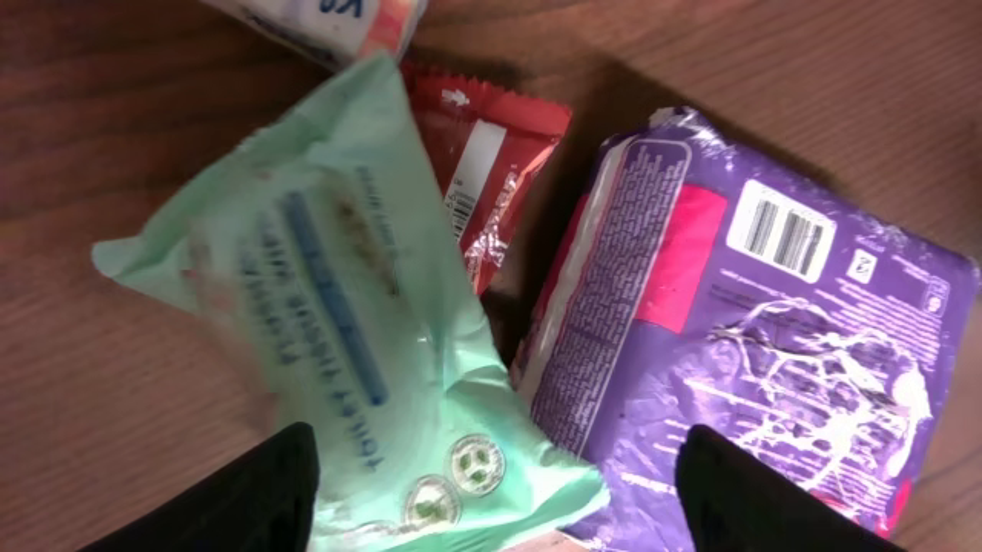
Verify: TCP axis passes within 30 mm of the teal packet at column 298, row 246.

Nope.

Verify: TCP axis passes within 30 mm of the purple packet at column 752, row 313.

Nope.

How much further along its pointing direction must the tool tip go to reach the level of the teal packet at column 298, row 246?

About 21 mm.

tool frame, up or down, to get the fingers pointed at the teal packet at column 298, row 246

Up.

